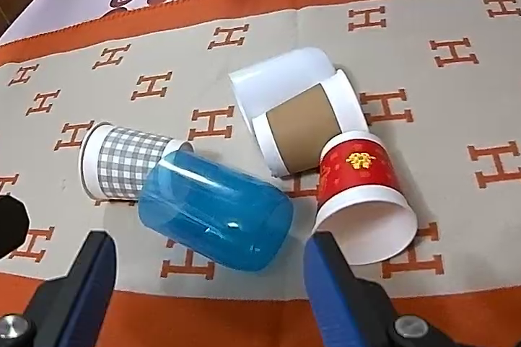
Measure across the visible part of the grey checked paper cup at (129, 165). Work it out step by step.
Actual size ~ 6.2 cm
Edge pixels: (122, 201), (137, 131)
Size in the image = sqrt((137 - 122)**2 + (201 - 131)**2) = 72 px
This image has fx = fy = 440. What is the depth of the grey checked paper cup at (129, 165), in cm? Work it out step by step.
Depth = focal length * actual size / size in the image = 440 * 6.2 / 72 = 37.9 cm
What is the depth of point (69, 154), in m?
0.483
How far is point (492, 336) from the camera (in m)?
0.219
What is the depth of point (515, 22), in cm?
40.0
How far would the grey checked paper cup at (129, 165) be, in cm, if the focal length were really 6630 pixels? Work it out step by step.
Depth = focal length * actual size / size in the image = 6630 * 6.2 / 72 = 570.9 cm
